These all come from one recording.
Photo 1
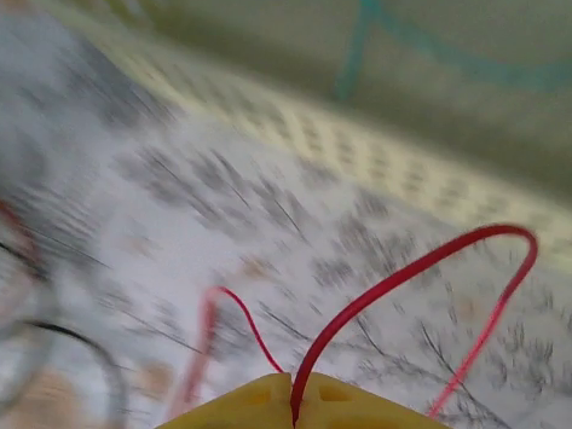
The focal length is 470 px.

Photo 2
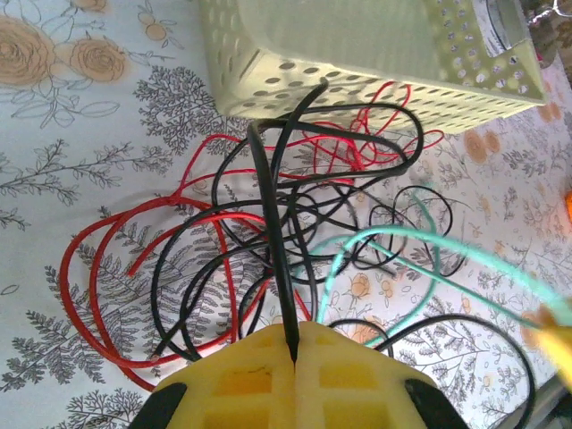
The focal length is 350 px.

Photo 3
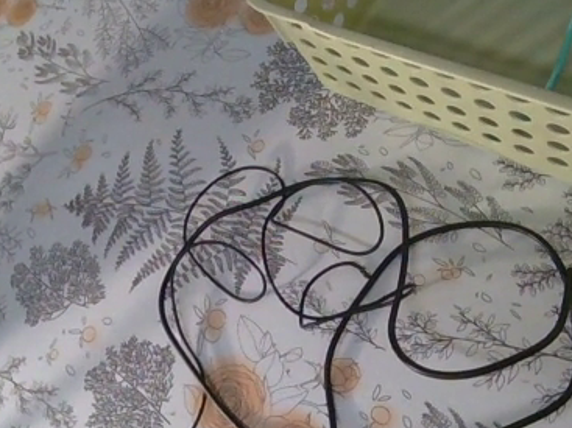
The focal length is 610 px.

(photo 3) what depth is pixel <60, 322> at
13.8in
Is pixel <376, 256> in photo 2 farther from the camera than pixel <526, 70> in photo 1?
Yes
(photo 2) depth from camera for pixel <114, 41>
8.0in
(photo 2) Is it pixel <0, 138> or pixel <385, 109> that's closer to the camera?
Pixel <0, 138>
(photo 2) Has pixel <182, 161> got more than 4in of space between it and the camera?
Yes
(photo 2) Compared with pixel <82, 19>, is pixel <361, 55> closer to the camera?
No
